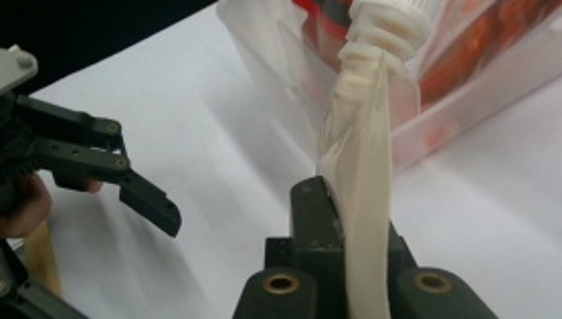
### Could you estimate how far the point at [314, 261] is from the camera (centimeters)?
7.8 cm

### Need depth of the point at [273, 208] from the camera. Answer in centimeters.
29.1 cm

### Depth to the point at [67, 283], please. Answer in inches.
11.6 in

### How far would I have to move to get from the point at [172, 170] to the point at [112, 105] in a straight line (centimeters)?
12.0 cm

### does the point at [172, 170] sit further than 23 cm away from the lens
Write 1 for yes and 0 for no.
1

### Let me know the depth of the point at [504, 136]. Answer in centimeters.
28.0 cm

